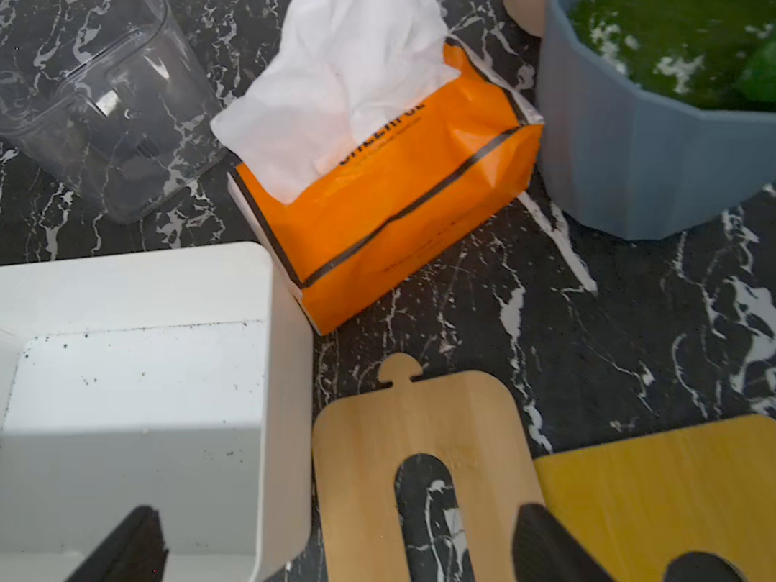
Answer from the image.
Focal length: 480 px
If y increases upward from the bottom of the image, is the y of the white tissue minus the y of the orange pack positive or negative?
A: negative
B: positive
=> B
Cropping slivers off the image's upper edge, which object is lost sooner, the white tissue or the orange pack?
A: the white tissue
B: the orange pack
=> A
